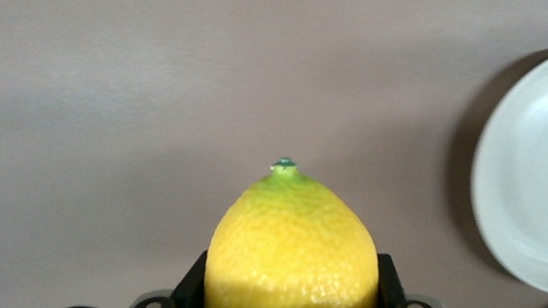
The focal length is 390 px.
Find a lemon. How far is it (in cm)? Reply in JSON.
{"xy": [291, 272], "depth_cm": 10.7}
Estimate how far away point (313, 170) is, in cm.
28.9
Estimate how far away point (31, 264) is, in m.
0.29
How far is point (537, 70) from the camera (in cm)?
26.3
